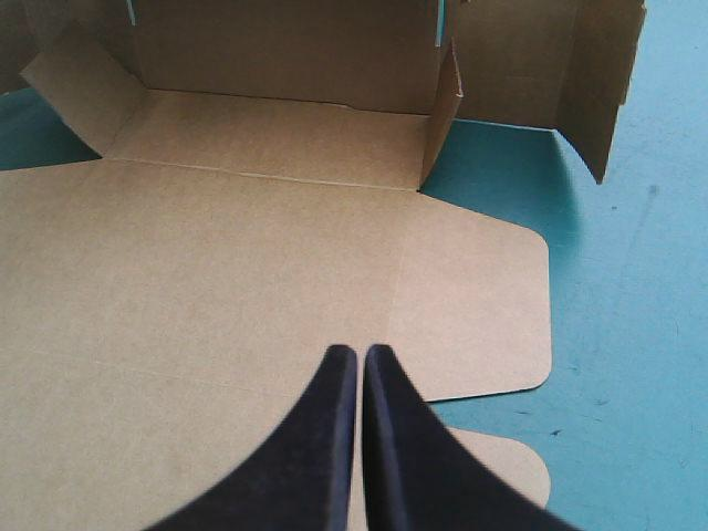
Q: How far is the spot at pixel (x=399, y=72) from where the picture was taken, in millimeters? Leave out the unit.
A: 468
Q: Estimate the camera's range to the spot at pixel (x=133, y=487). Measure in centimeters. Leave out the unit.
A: 29.3
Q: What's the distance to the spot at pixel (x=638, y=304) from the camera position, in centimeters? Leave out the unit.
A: 34.9
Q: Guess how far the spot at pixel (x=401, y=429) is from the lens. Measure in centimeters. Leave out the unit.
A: 8.4
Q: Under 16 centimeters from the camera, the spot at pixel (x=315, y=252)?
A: No.
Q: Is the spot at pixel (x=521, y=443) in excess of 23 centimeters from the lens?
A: Yes.
